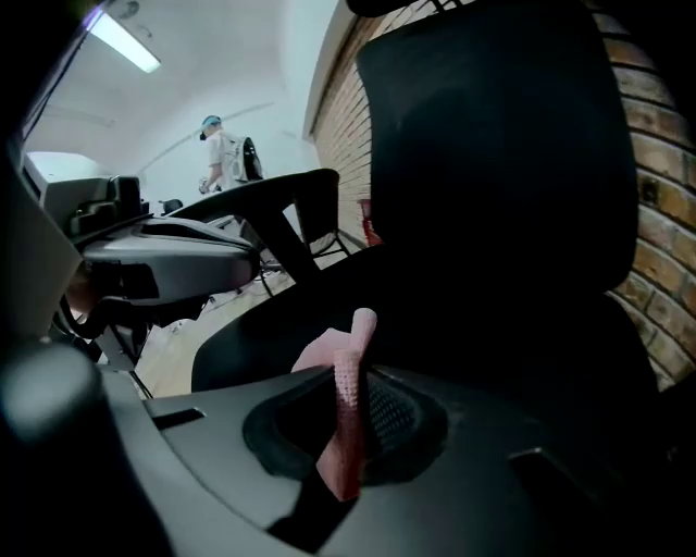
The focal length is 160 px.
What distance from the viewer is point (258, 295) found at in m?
1.38

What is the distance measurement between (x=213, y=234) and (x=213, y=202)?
0.505 feet

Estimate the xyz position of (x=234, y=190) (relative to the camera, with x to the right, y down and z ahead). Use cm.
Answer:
(-17.2, -13.0, 19.5)

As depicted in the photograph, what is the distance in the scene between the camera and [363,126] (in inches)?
29.57

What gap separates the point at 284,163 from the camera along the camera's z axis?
1.98 m

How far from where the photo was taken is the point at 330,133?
1251mm

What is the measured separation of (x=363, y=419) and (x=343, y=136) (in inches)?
60.79

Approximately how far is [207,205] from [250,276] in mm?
194

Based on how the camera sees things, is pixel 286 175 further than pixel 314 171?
No

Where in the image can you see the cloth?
(346,435)

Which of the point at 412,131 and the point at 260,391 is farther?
the point at 412,131

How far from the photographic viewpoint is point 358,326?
0.381ft

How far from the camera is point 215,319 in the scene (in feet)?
4.02

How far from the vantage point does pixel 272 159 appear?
1912 mm

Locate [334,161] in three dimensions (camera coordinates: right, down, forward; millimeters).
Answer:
(-171, -1204, 1468)

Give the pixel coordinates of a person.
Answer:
(221, 152)

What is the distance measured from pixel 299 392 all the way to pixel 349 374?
0.04 m

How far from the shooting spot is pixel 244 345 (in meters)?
0.19

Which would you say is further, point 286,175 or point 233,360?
point 286,175
